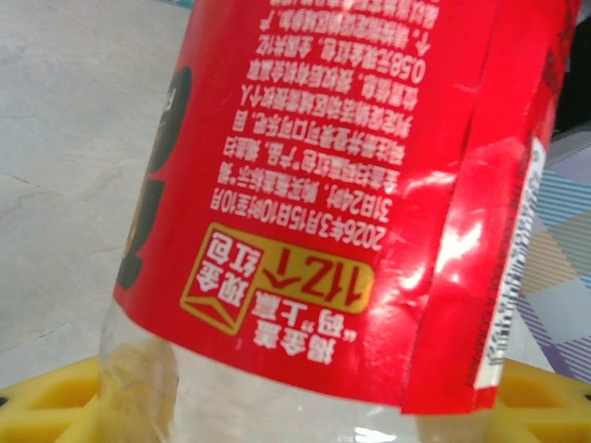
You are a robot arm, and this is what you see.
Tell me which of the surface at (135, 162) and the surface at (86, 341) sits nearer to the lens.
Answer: The surface at (86, 341)
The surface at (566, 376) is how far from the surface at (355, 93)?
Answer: 75.2 centimeters
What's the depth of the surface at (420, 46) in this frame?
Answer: 5.3 centimeters
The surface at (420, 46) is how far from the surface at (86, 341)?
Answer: 25.8 centimeters
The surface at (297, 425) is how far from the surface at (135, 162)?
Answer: 31.4 centimeters
